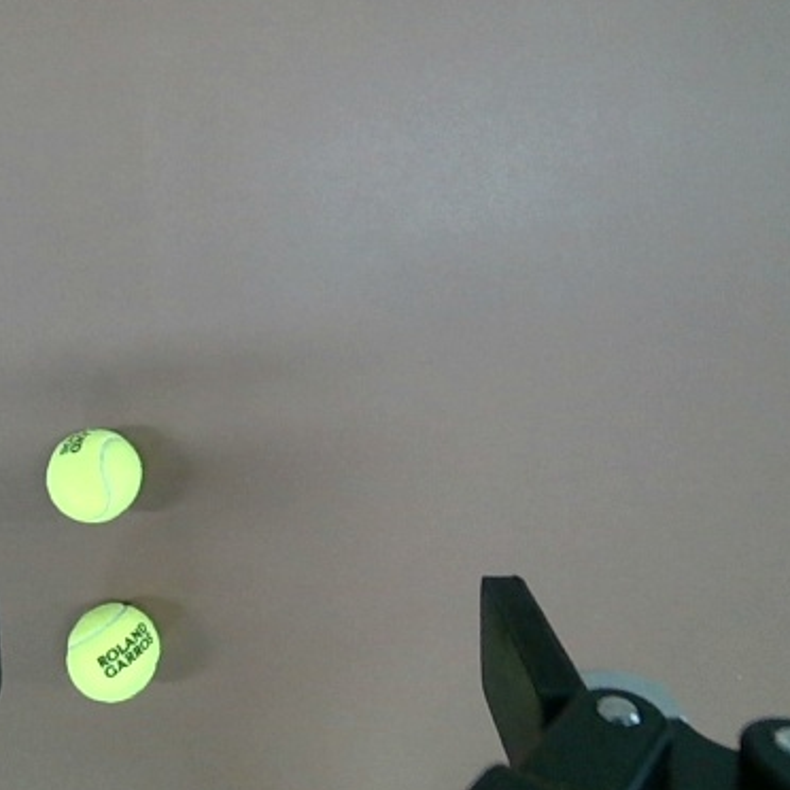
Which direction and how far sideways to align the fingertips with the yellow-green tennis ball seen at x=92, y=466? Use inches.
Left by 5.0in.
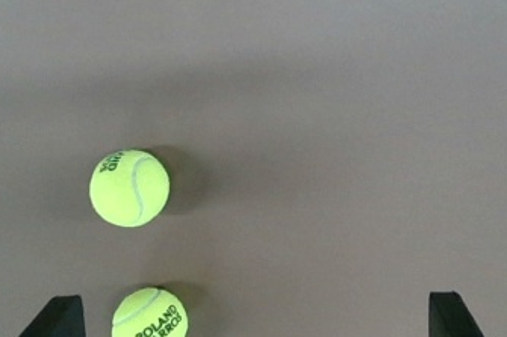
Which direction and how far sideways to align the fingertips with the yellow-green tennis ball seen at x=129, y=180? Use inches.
Left by 4.9in.
